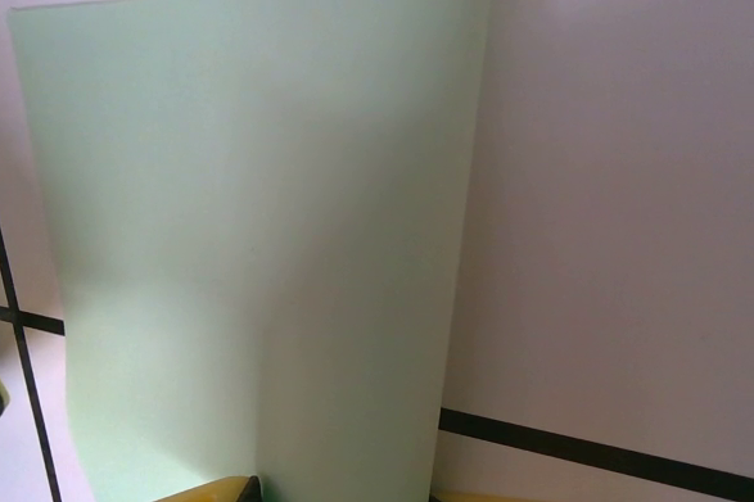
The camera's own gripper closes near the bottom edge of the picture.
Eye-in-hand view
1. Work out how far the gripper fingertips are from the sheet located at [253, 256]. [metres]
0.049
